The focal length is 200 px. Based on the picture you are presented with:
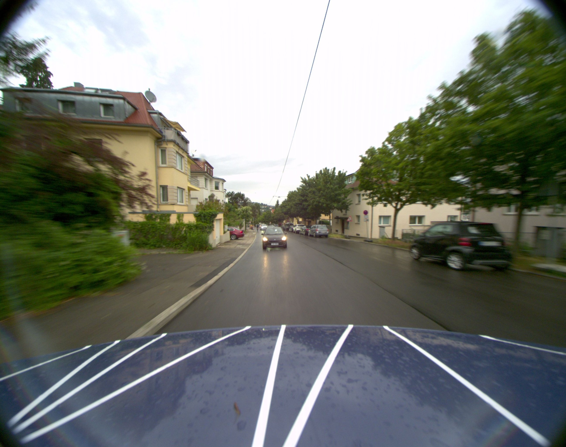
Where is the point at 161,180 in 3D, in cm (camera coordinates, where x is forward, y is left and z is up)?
(1650, 1015, 375)

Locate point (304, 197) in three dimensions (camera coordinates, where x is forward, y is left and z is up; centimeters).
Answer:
(3550, -355, 498)

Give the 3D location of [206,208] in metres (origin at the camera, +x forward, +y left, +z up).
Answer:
(17.46, 6.81, 1.49)

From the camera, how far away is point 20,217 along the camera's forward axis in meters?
4.37

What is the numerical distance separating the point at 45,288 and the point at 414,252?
1074 centimetres

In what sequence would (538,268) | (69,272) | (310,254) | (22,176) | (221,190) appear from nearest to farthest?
(69,272) → (22,176) → (538,268) → (310,254) → (221,190)

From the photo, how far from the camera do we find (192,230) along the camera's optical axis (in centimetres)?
1290

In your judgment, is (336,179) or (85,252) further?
(336,179)

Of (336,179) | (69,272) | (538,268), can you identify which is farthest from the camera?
(336,179)

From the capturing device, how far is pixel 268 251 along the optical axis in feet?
42.5

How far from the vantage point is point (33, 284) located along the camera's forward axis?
359cm

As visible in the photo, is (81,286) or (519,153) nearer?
(81,286)

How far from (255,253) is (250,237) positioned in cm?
1420

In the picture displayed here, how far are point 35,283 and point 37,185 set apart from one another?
8.97ft

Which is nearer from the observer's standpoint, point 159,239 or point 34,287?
point 34,287

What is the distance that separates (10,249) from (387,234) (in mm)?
28056

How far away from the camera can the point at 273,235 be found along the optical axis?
45.4 feet

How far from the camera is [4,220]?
4356 millimetres

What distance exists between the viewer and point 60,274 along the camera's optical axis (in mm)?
3967

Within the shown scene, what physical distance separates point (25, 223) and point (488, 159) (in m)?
12.6

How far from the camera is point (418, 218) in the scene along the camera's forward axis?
85.4ft

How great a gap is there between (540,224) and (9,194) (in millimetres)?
23764

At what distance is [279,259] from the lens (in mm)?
9625
